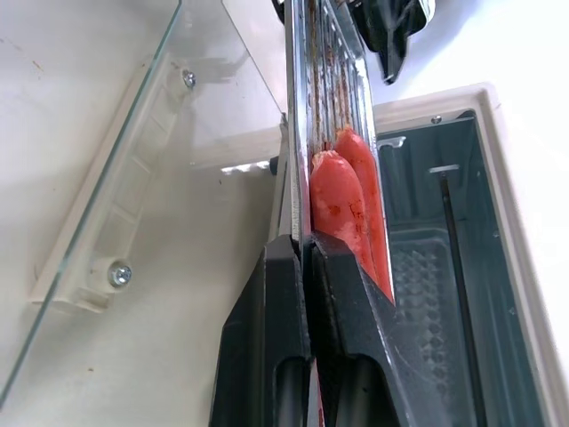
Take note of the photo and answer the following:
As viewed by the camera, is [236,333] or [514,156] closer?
[236,333]

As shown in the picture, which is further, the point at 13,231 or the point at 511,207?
the point at 511,207

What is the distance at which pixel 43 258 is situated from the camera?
0.150 meters

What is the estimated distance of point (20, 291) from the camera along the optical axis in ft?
0.461

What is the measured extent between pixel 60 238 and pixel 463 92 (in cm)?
28.0

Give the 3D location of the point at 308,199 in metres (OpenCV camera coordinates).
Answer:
(0.008, -0.004, 0.101)

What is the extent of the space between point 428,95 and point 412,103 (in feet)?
0.046

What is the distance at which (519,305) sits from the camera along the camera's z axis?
190 mm

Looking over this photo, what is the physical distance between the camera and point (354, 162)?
0.394 feet

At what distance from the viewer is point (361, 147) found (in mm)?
121

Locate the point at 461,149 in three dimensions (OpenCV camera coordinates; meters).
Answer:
(0.144, -0.051, 0.276)

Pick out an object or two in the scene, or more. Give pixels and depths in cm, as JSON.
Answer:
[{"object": "sausages", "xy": [341, 205], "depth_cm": 10.2}]

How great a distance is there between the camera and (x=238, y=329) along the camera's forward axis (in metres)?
0.064

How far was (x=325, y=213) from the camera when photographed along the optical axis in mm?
101

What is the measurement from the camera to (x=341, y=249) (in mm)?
79

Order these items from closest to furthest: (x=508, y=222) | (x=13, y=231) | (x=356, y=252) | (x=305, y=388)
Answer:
(x=305, y=388) → (x=356, y=252) → (x=13, y=231) → (x=508, y=222)

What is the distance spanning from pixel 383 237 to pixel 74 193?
142 millimetres
